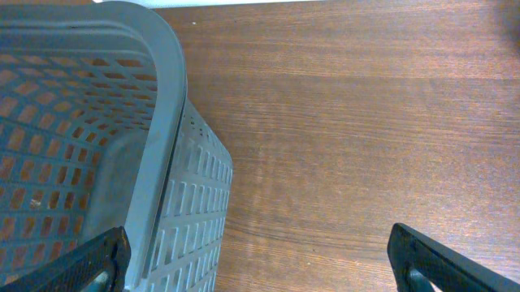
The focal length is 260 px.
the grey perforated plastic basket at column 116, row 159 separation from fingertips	435 mm.
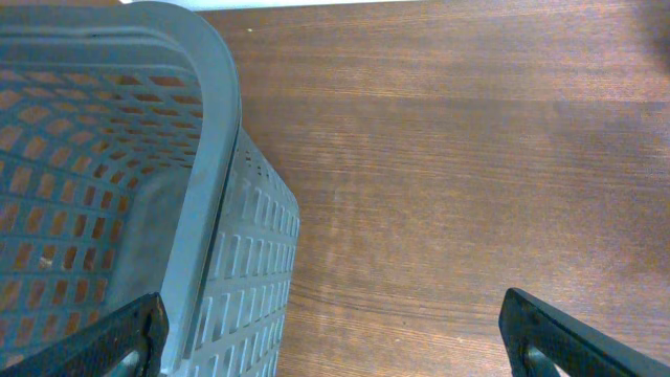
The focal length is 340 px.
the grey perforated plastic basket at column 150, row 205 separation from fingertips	435 mm.
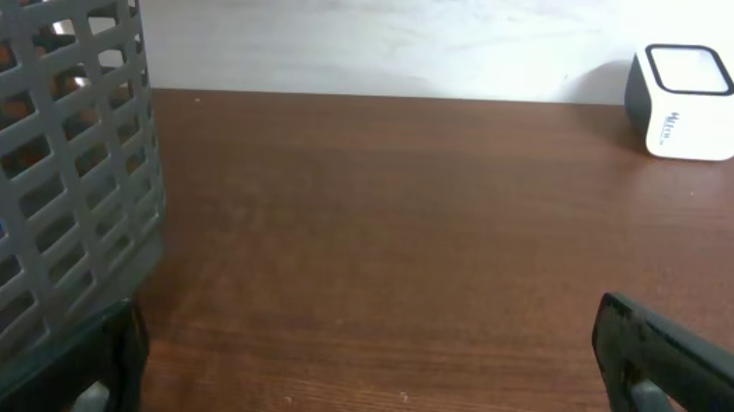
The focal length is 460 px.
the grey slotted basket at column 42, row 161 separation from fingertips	215 mm.
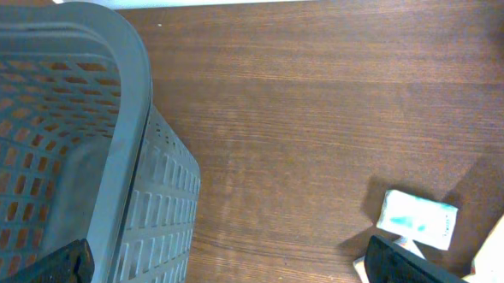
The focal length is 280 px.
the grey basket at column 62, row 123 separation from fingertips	386 mm.
